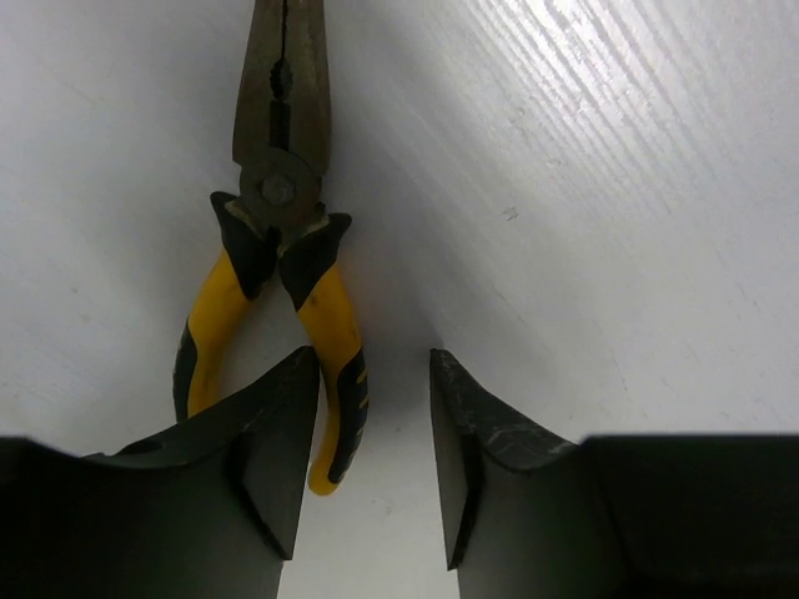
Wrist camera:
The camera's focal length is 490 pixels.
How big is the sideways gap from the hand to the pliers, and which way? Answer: 0.9 inches to the left
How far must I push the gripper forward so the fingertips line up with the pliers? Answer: 0.3 inches
